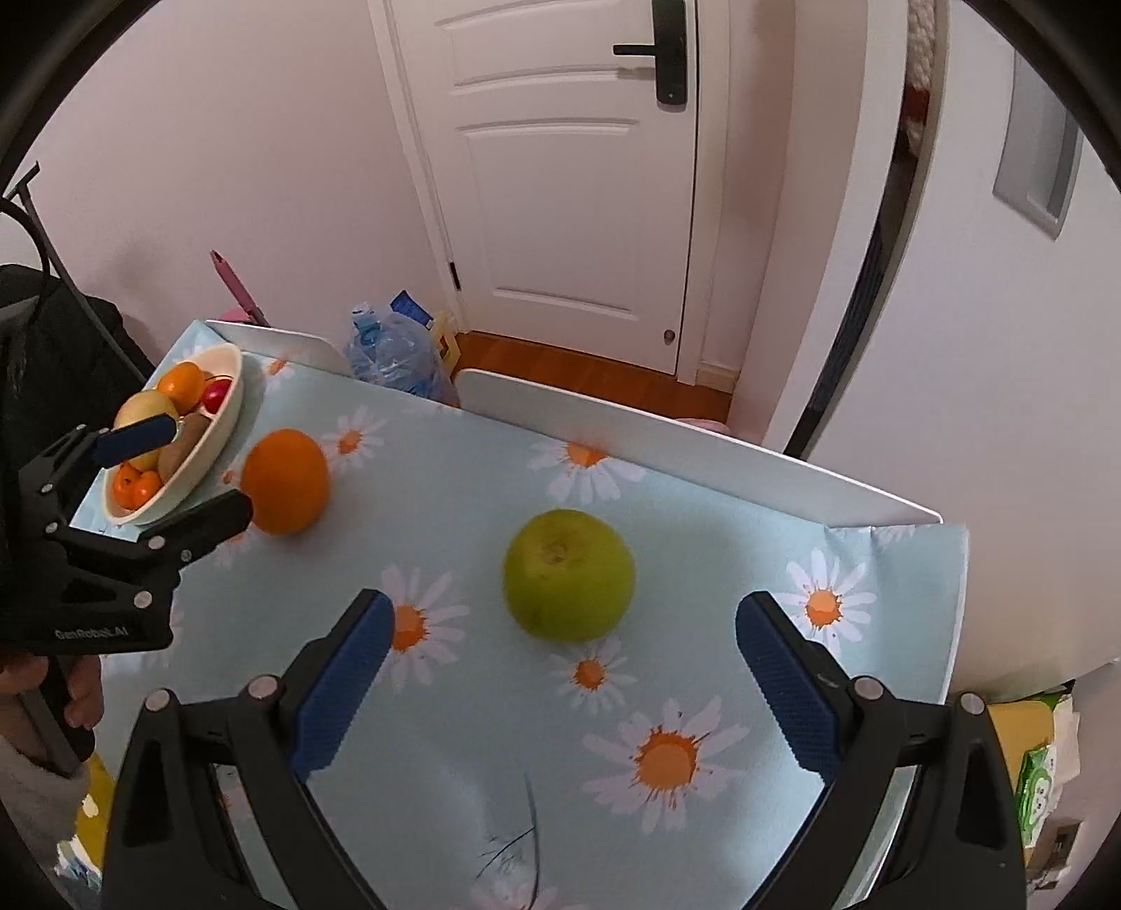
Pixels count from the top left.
- Could you tell me how far apart the green fruit at x=569, y=570 and the kiwi at x=193, y=428 really are, in millimeters?
= 299
- Is the green fruit at x=569, y=570 more than 30 millimeters wide, edge to edge? True or false?
= True
